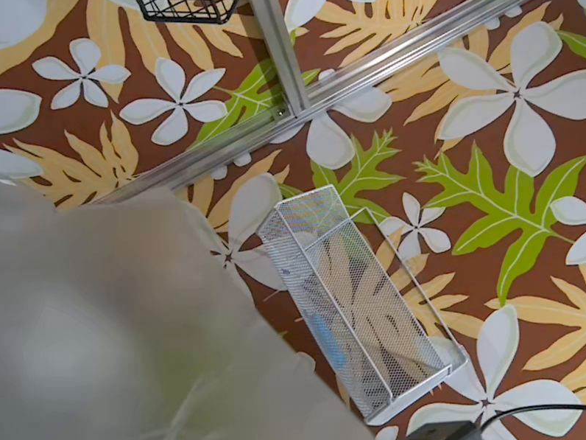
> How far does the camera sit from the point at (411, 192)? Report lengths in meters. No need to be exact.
~0.73 meters
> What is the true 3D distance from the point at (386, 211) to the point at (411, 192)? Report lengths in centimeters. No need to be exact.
~5 centimeters
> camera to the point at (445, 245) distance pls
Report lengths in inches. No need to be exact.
~27 inches
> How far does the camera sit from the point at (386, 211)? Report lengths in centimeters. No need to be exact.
~73 centimeters
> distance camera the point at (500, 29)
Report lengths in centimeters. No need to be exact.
~81 centimeters
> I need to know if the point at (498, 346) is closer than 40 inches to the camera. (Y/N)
Y
